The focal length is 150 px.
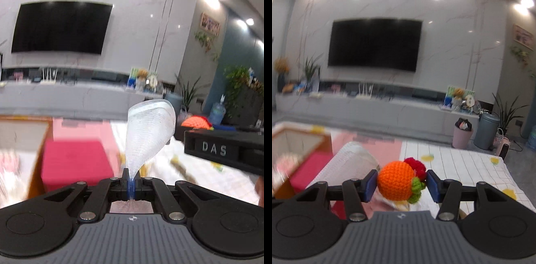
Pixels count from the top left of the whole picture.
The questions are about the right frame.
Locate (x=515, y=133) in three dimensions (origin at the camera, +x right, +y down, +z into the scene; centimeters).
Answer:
(181.7, 0.9, 201.8)

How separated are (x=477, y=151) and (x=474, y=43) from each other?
136.7 cm

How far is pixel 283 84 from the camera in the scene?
185.4cm

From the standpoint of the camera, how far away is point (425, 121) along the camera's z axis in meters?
1.798

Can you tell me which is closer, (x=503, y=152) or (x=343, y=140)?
(x=343, y=140)

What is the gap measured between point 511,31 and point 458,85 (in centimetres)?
128.0

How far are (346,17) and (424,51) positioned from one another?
1.206 m

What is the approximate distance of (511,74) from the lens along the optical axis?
1.682m

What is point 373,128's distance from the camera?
1.772 metres

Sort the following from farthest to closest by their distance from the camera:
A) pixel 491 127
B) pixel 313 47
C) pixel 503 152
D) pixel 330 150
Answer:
pixel 313 47 → pixel 491 127 → pixel 503 152 → pixel 330 150

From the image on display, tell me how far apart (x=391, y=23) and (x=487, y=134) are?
1.732 m

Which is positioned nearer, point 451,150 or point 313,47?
point 451,150

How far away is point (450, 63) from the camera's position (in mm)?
1738

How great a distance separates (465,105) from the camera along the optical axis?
6.007 feet

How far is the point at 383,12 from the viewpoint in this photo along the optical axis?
59.90 inches

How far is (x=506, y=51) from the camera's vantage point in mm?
1566

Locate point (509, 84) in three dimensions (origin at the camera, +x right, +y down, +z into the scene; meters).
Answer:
(1.532, -0.698, 1.739)
